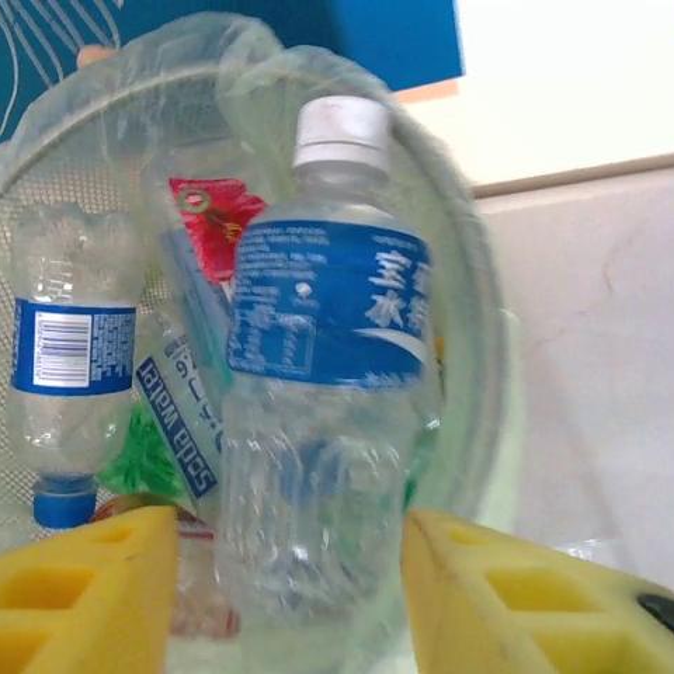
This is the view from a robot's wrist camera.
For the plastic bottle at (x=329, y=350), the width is 2 inches.
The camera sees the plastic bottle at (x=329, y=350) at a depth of 6 inches.
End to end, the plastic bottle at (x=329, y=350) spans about 6 inches.
